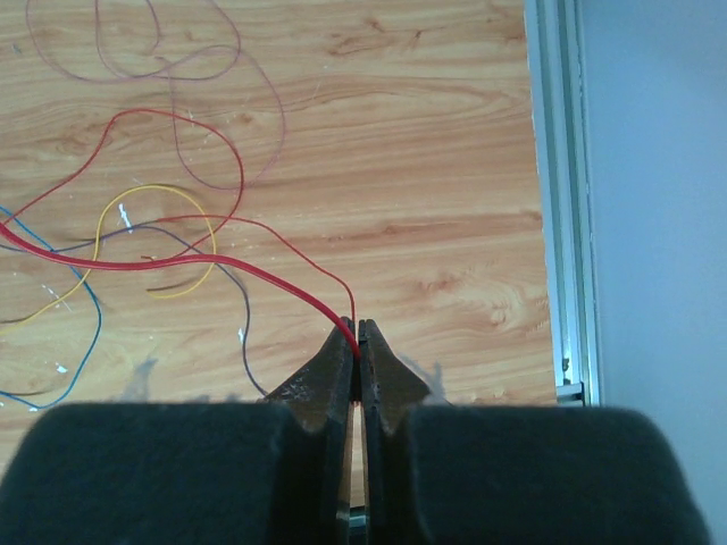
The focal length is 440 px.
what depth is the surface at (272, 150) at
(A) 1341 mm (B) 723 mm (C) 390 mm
C

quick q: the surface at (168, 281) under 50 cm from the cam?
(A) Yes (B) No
A

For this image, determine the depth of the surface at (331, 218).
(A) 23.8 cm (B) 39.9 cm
B

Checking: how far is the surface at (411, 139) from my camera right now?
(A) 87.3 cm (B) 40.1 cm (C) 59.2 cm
B

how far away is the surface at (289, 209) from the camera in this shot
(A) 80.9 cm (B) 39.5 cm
B

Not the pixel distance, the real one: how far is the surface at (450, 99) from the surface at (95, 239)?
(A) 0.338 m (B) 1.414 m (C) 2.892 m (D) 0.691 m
A

